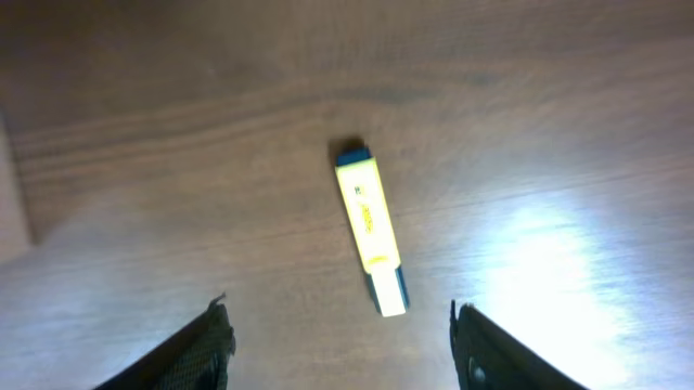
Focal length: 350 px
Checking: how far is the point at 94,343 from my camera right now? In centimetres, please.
Roughly 28.7 cm from the viewpoint.
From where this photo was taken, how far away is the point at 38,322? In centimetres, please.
The point at 38,322 sits about 28.6 cm away.
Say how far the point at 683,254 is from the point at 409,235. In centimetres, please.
roughly 18.2 cm
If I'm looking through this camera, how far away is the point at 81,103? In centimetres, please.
Depth: 23.5 cm.
